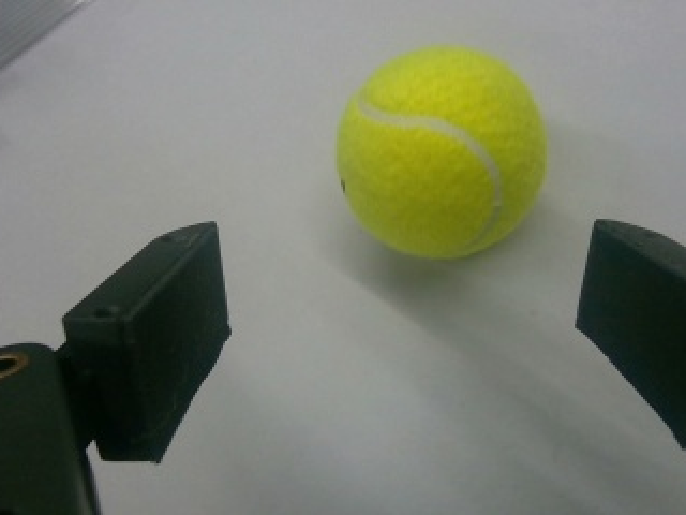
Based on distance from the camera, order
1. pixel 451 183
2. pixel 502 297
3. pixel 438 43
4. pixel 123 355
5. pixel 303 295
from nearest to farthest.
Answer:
pixel 123 355, pixel 451 183, pixel 502 297, pixel 303 295, pixel 438 43

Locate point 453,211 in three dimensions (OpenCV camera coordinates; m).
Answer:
(0.030, -0.012, 0.124)

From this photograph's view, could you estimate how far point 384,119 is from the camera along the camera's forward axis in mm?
124

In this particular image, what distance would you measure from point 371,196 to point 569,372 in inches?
3.00

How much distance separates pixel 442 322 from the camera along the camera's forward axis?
5.89 inches

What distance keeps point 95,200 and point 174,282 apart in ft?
0.612

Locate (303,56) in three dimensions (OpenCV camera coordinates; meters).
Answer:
(-0.021, -0.106, 0.247)

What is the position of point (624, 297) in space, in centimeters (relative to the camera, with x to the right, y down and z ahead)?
(5.2, 0.7, 8.3)

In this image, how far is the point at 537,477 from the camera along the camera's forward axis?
0.393ft

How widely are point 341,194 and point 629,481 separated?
5.31 inches

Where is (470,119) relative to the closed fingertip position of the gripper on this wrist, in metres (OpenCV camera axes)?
(0.017, -0.044, 0.006)

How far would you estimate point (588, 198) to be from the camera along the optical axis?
160 mm

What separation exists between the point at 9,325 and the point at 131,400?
0.604 ft

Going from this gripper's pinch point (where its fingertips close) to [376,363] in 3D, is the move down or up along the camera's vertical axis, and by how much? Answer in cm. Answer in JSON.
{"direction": "down", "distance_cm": 2.6}

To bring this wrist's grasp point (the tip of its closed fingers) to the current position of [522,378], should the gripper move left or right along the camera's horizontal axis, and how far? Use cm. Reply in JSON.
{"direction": "right", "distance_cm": 3.7}

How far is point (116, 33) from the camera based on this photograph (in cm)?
32.0

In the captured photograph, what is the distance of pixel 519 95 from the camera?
0.411ft

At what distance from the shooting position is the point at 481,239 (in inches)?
5.28

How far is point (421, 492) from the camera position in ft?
0.417

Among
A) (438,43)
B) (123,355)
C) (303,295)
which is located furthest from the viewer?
(438,43)

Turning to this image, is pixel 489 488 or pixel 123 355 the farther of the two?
pixel 489 488

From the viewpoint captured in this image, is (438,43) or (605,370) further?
(438,43)

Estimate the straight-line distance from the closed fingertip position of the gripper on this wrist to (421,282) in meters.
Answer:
0.050

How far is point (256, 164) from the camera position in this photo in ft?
0.704

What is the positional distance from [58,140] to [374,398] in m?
0.244

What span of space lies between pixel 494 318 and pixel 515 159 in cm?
5.2
